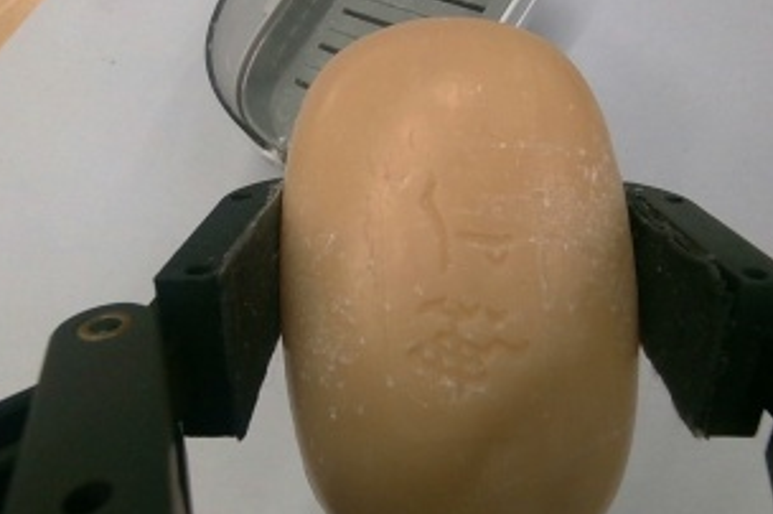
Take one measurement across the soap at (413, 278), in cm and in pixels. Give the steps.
Real span ≈ 5.6 cm
Edges: (283, 278), (631, 278)
Span in pixels = 631 - 283 = 348 px
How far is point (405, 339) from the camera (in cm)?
7.8
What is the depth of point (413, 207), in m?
0.081
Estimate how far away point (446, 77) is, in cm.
8.7
